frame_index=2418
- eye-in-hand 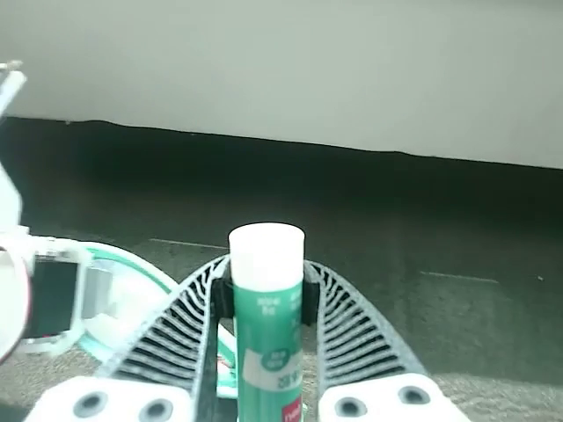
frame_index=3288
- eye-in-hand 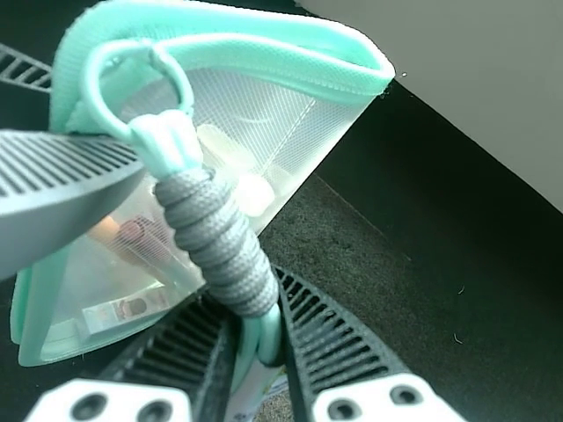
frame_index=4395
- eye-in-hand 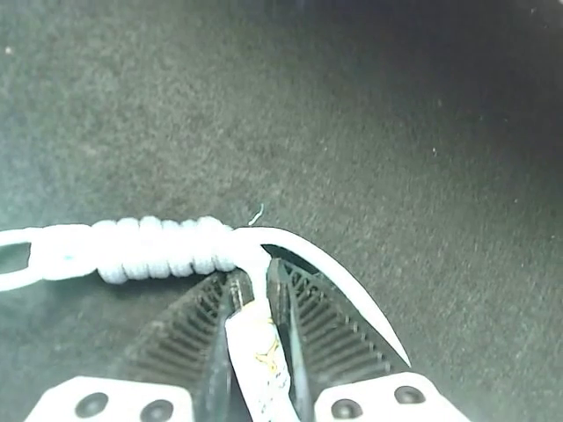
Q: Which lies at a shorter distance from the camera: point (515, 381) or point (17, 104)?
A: point (17, 104)
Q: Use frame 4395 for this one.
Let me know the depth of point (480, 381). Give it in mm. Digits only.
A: 152
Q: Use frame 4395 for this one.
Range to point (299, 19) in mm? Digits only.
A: 150
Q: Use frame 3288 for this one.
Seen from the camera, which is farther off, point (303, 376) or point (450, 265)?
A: point (450, 265)
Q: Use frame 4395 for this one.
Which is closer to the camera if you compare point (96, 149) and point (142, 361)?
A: point (142, 361)
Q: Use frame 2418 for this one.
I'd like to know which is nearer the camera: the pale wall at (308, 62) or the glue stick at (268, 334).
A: glue stick
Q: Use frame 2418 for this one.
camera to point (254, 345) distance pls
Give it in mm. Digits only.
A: 119
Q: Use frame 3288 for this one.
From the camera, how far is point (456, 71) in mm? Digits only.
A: 377
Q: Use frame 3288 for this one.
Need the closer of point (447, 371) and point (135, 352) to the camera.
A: point (135, 352)
